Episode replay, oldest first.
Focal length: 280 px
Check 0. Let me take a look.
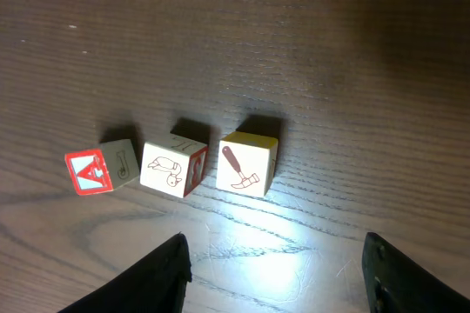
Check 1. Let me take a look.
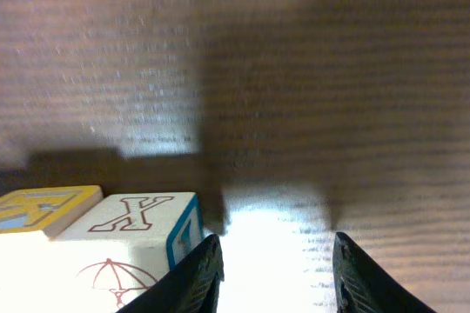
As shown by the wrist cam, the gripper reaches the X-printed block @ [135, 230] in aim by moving up.
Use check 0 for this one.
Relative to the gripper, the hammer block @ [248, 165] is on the left.
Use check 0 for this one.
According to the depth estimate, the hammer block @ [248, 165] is 162 millimetres from the camera.
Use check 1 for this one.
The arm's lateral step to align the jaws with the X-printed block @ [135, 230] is 36 millimetres to the left.
